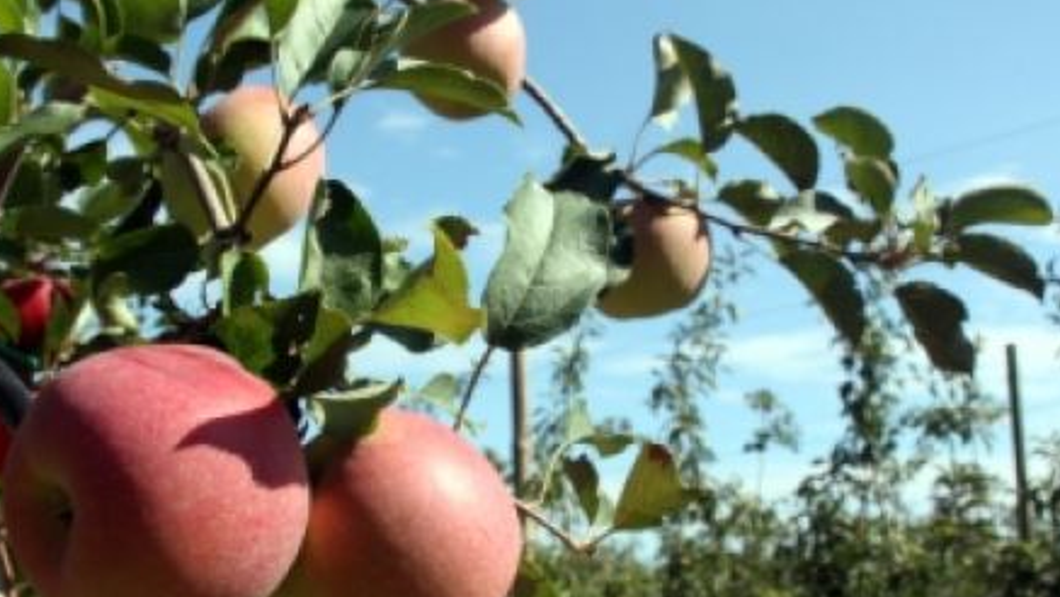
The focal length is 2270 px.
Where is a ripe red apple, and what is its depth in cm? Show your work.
Location: (154, 493)
Edges: (30, 578), (282, 406)
Size in the image = √((282 − 30)² + (578 − 406)²) = 305 px
Physical size ≈ 7.6 cm
Distance = focal length × physical size / size in the image = 2270 × 7.6 / 305 = 56.6 cm
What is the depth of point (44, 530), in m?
0.588
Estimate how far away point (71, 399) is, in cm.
57.1
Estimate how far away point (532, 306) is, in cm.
65.3
